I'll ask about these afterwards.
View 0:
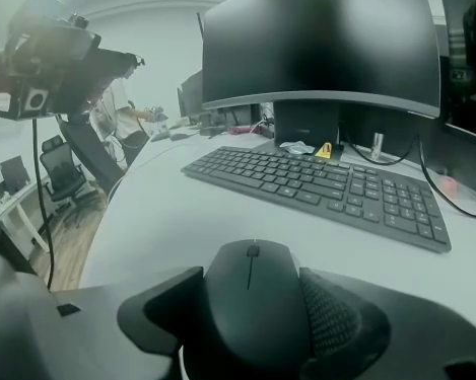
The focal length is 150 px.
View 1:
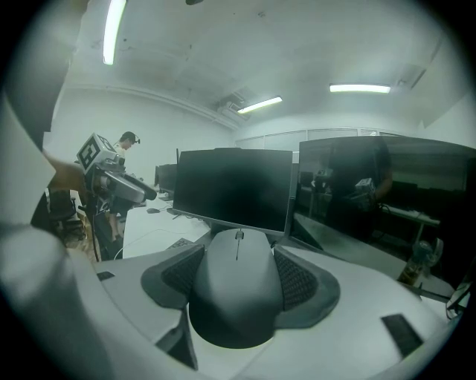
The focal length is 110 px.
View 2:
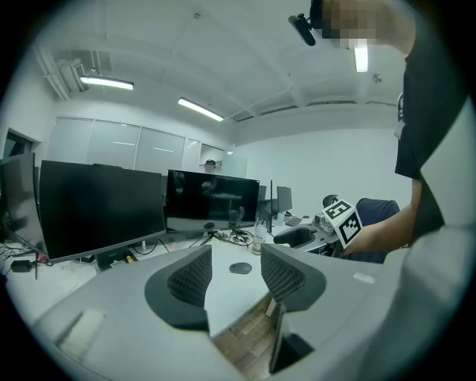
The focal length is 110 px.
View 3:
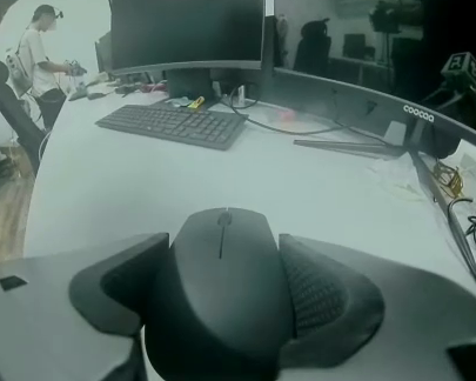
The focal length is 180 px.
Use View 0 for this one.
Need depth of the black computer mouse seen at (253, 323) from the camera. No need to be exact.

About 7 cm.

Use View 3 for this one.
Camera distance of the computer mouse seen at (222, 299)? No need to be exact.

About 8 cm.

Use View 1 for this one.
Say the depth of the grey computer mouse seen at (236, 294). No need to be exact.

About 6 cm.

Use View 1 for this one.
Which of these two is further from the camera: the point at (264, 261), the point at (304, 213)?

The point at (304, 213).

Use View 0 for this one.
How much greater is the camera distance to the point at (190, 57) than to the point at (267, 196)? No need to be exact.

About 198 cm.

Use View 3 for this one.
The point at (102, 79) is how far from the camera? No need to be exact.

About 145 cm.

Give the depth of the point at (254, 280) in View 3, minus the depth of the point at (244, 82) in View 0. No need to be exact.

-22 cm.

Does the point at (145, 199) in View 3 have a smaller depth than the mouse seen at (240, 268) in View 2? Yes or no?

Yes.

